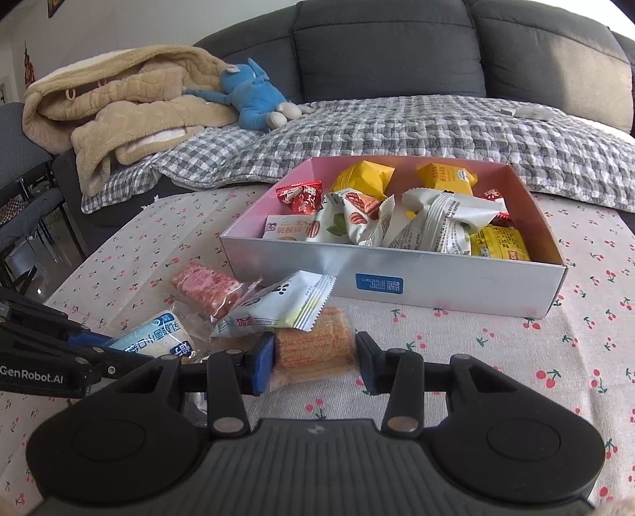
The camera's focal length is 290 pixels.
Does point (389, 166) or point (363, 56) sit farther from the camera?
Point (363, 56) is more distant.

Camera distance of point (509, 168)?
Depth: 26.0 centimeters.

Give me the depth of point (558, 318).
Approximately 15.4 centimeters.

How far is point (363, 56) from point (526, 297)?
Roughly 82.3 centimeters in a straight line.

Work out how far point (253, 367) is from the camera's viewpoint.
10.0 centimeters, roughly.

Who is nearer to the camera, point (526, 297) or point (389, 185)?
Closer: point (526, 297)

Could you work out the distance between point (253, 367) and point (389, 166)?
That's roughly 29.6 centimeters.

